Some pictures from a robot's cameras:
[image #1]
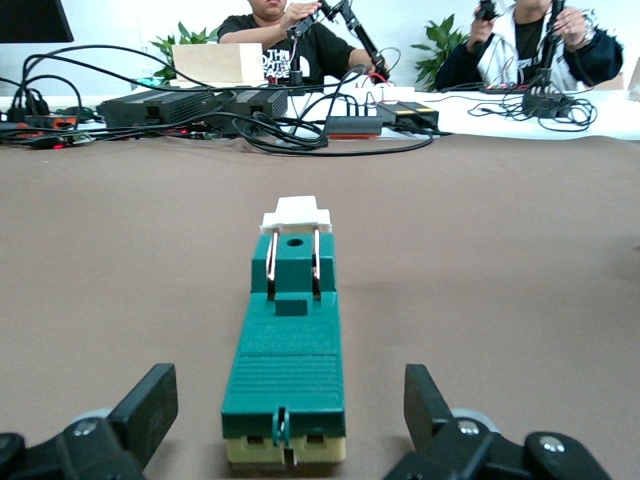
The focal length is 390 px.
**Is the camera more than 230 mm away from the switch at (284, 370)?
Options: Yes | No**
No

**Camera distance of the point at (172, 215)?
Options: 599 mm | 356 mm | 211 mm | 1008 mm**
356 mm

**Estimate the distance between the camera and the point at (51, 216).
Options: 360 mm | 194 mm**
360 mm

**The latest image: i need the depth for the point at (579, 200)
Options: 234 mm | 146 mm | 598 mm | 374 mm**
374 mm

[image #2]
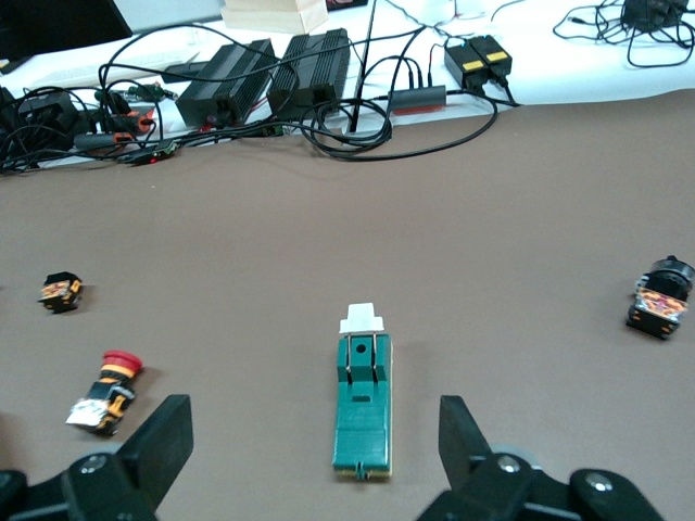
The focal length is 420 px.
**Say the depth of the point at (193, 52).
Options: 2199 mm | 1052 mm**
1052 mm

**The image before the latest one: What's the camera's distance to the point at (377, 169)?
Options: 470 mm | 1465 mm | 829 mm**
470 mm

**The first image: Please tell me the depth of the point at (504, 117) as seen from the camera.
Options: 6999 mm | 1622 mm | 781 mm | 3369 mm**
781 mm

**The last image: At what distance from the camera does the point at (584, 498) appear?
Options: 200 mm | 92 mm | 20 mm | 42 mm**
92 mm

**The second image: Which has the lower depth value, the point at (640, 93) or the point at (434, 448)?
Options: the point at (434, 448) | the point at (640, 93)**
the point at (434, 448)

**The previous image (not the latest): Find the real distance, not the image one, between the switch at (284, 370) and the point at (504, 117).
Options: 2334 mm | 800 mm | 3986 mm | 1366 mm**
800 mm

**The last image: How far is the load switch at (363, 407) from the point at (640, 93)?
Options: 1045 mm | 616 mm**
616 mm

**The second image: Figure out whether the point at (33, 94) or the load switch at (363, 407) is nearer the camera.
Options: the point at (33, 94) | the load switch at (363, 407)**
the load switch at (363, 407)

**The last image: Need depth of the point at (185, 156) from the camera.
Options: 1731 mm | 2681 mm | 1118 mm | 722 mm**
722 mm

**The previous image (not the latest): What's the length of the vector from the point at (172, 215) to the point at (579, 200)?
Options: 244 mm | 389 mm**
389 mm

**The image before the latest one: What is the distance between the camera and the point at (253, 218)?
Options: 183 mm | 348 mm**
348 mm

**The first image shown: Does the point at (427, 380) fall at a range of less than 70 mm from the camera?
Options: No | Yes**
No

